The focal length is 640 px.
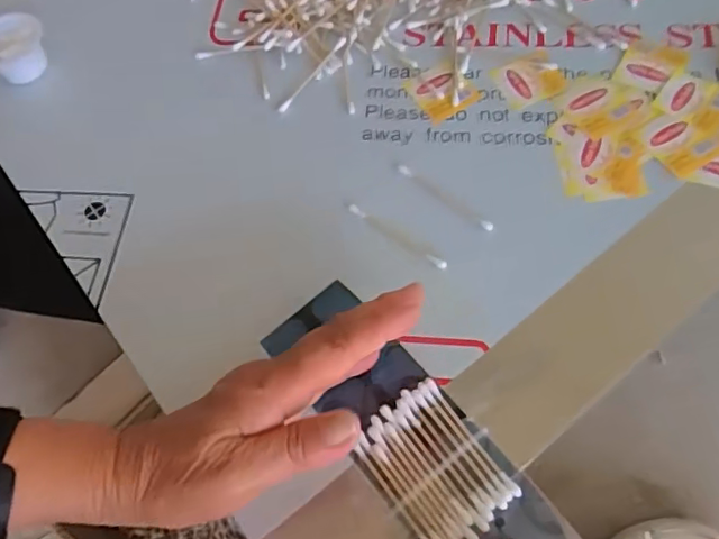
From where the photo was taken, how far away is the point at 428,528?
0.311 metres

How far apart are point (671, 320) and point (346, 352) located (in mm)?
190

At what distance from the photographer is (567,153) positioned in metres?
0.406

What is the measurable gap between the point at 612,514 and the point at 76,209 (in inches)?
25.20

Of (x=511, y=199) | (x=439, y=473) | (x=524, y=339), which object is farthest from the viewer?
(x=511, y=199)

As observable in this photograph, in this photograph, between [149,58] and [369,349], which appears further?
[149,58]

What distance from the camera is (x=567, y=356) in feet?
1.136

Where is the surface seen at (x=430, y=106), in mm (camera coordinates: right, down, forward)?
(48, -111, 433)

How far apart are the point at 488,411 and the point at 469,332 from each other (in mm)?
45

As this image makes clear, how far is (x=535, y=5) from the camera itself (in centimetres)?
46.3

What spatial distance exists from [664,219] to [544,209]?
69 mm

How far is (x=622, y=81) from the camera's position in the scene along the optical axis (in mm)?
427

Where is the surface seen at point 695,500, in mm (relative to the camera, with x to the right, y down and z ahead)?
(390, 268, 740)

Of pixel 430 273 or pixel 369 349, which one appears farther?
pixel 430 273

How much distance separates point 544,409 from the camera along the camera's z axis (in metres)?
0.337

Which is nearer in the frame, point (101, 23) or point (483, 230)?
point (483, 230)

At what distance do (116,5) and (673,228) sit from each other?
1.475ft

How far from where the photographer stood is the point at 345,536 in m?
0.316

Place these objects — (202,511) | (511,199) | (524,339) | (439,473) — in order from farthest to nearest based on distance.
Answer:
(511,199)
(524,339)
(439,473)
(202,511)

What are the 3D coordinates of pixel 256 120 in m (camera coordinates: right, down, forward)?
(-0.071, -0.103, 0.442)

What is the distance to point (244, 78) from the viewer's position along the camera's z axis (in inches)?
18.03

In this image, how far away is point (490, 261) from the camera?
0.377m

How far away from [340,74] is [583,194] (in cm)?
18.5
